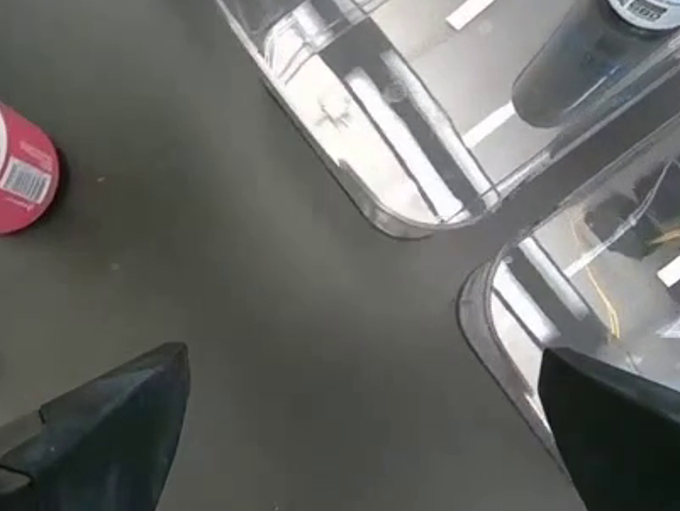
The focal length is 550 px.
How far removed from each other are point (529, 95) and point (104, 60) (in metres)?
0.246

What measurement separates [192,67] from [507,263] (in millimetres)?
211

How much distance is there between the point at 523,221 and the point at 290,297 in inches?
5.27

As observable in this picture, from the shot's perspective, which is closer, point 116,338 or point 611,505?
point 611,505

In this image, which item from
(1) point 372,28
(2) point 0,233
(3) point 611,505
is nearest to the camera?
(3) point 611,505

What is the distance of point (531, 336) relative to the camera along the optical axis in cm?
29.7

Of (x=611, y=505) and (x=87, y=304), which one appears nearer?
(x=611, y=505)

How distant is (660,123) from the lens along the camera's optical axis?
12.16 inches

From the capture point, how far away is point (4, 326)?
0.301 metres

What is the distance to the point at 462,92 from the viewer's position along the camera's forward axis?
31.2 centimetres

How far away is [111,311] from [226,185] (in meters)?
0.096

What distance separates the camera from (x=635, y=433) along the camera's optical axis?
0.263ft

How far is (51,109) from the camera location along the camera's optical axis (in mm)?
314

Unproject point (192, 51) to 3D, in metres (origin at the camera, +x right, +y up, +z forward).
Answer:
(-0.086, 0.119, 0.317)

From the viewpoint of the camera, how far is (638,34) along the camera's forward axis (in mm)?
308

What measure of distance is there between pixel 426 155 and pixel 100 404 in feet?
0.852

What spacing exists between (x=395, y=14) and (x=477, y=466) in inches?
10.01

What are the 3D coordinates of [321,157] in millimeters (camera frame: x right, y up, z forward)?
(-11, 55, 308)

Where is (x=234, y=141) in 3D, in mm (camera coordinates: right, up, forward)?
(-60, 65, 311)

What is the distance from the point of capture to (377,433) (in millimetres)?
293

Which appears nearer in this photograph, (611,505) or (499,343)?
(611,505)

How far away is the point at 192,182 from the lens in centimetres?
30.9

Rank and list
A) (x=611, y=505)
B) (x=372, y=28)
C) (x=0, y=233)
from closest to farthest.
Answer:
(x=611, y=505) < (x=0, y=233) < (x=372, y=28)
